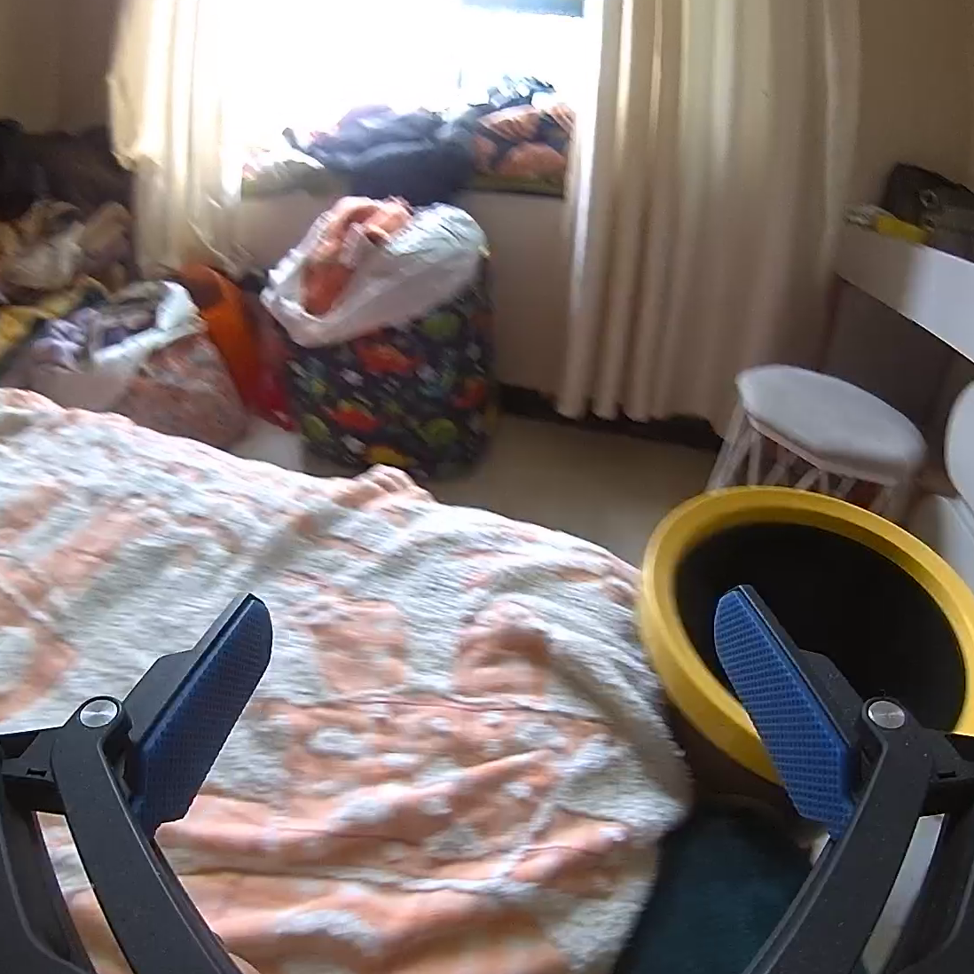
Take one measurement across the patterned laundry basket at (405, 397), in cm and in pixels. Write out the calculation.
Real size ≈ 49.5 cm
Edges: (305, 440), (493, 355)
Size in pixels = √((493 - 305)² + (440 - 355)²) = 206 px
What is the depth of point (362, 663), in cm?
26.0
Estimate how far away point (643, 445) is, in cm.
146.3
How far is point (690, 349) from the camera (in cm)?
127.3
